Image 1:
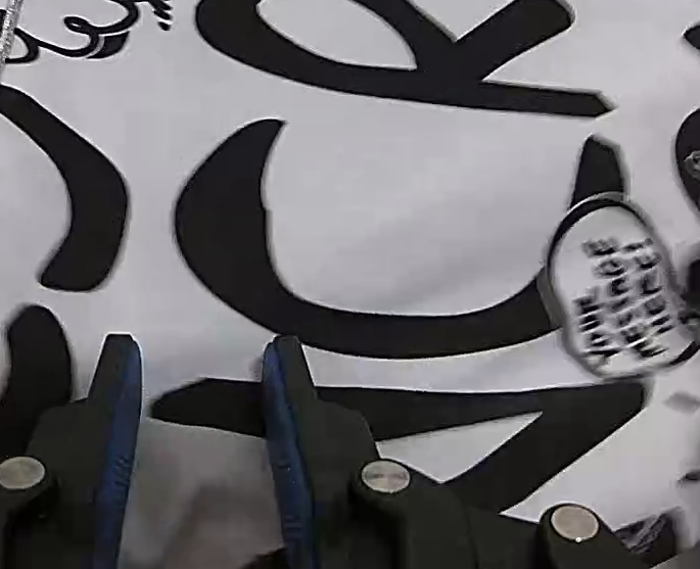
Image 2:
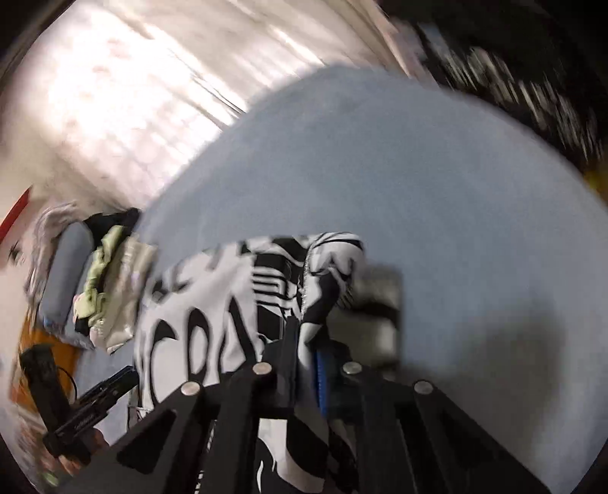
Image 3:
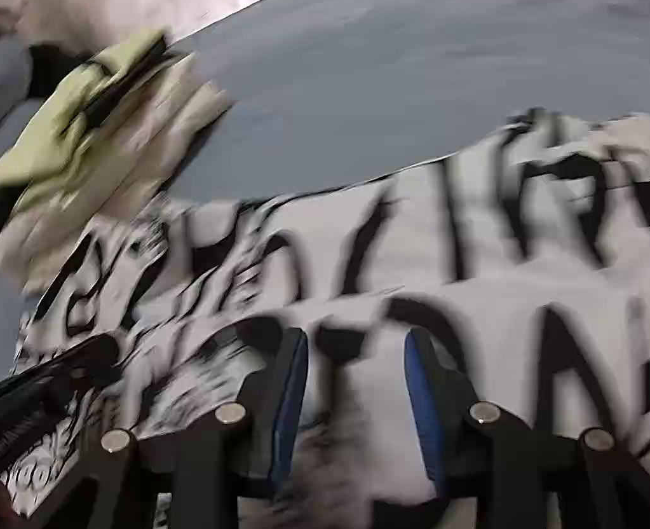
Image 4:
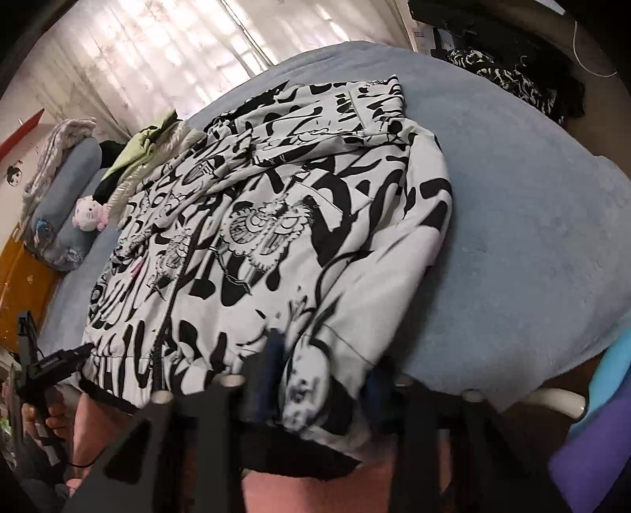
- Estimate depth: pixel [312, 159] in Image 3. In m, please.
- It's 0.309 metres away.
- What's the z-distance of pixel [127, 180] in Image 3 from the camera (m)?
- The depth is 0.348 metres.
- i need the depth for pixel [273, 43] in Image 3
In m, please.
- I'd estimate 0.568 metres.
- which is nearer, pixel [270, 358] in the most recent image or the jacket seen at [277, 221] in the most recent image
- It looks like pixel [270, 358] in the most recent image is nearer.
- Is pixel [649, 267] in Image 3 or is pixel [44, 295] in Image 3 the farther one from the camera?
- Pixel [44, 295] in Image 3 is the more distant one.
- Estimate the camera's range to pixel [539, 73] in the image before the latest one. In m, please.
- About 0.263 metres from the camera.
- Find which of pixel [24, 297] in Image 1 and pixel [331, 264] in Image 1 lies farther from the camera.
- pixel [331, 264] in Image 1
